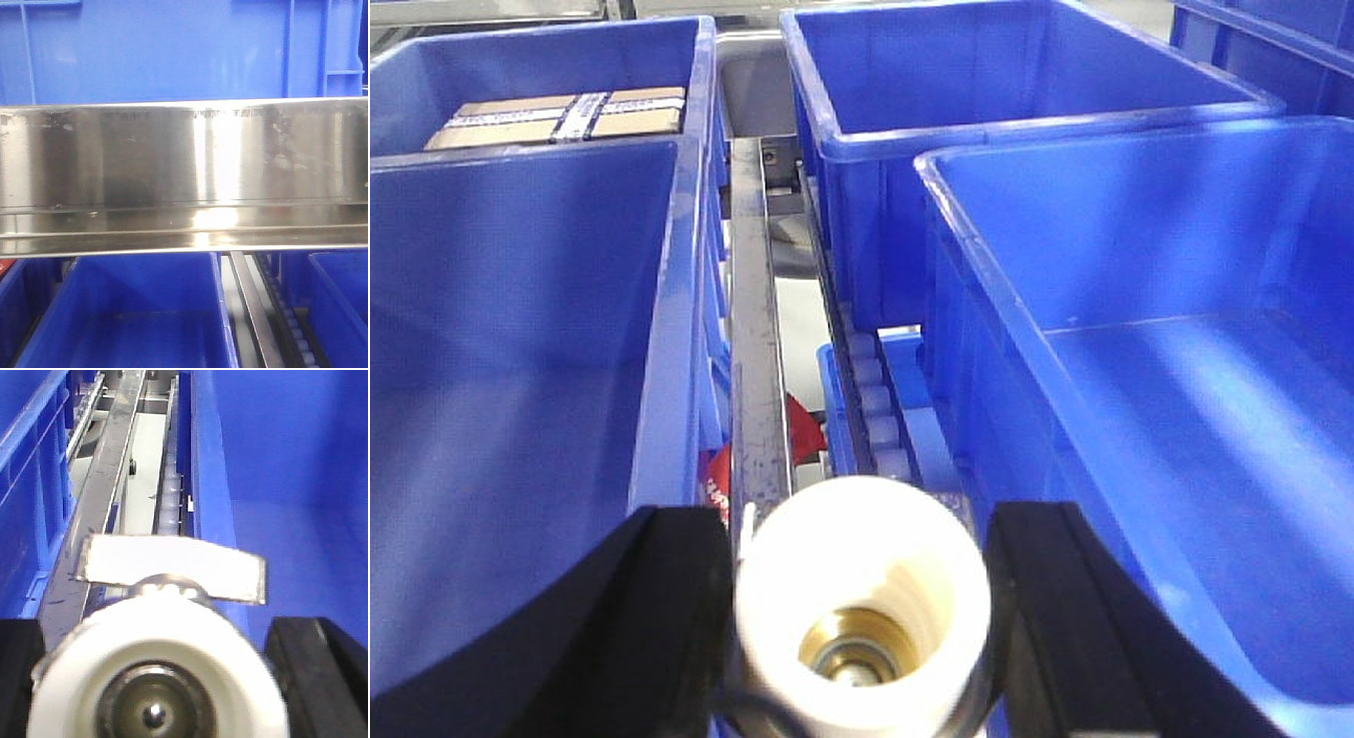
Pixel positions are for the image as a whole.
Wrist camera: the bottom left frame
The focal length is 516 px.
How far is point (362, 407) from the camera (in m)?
0.515
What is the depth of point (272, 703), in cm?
8.6
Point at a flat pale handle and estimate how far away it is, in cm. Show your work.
Pixel: (173, 570)
Edge pixels: (81, 552), (265, 577)
Size in pixels = √((265 - 81)² + (577 - 552)²) = 186 px
Real size ≈ 4.6 cm
Depth = focal length · real size / size in pixels = 516 · 4.6 / 186 = 12.8 cm
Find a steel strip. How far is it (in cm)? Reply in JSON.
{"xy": [116, 457], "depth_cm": 63.5}
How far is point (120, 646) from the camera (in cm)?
8.9
